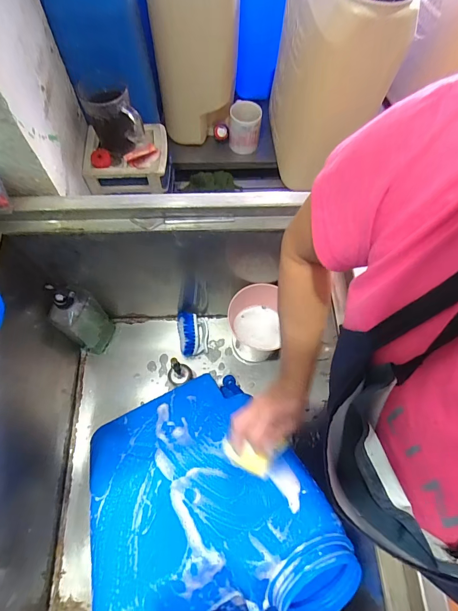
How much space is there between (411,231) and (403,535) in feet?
0.680

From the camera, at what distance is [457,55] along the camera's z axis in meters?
0.751

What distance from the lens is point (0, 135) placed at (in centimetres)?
45.9

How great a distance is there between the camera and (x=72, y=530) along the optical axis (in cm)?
72.0

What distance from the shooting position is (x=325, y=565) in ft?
1.308

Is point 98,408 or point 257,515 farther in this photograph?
point 98,408

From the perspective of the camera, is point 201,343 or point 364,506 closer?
point 364,506

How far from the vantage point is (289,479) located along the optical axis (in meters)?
0.466

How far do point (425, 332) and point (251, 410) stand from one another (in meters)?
0.319

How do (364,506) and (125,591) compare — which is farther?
(125,591)

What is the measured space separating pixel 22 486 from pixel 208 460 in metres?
0.538

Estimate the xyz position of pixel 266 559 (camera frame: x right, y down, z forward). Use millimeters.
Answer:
(45, 303, 407)

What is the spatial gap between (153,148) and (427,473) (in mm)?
702

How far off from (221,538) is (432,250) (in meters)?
0.414

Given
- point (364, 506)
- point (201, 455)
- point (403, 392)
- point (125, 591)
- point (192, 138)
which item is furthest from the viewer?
point (192, 138)

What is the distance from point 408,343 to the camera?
24.3 cm

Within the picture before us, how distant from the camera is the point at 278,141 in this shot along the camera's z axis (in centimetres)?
88.6

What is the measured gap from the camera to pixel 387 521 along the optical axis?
251mm

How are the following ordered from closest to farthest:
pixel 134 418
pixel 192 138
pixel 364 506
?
pixel 364 506 < pixel 134 418 < pixel 192 138

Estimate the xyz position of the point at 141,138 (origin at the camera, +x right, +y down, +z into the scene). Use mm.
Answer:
(-170, -324, 662)

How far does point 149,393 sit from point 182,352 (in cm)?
13.0

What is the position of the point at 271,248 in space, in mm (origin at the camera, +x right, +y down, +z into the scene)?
(78, -104, 620)

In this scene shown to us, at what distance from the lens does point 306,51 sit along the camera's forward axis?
661mm
